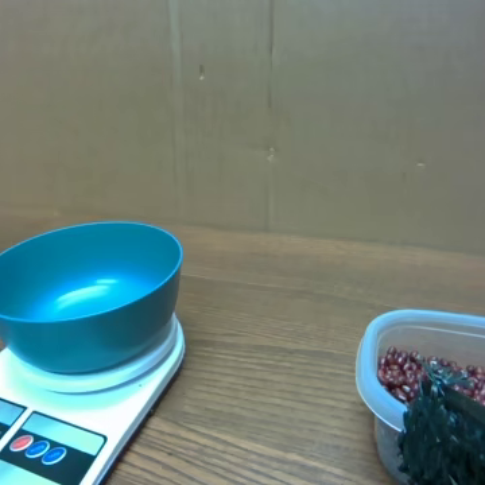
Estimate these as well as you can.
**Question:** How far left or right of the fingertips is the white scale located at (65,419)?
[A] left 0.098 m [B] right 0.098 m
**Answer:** A

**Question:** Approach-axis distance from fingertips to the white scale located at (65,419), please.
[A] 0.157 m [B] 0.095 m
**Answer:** A

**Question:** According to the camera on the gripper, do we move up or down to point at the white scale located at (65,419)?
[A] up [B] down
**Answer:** B

